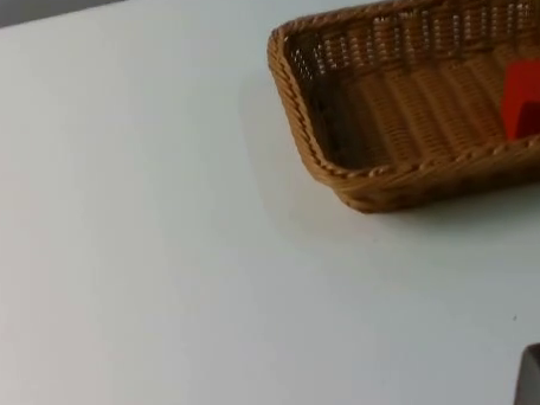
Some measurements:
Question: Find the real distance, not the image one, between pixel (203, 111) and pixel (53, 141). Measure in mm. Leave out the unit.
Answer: 128

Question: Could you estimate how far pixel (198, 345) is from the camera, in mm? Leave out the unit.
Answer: 478

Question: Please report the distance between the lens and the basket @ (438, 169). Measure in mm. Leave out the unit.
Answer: 489

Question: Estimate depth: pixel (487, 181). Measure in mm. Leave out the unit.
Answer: 522

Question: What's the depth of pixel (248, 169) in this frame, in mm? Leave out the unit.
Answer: 580

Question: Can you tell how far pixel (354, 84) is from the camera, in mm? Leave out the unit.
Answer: 626

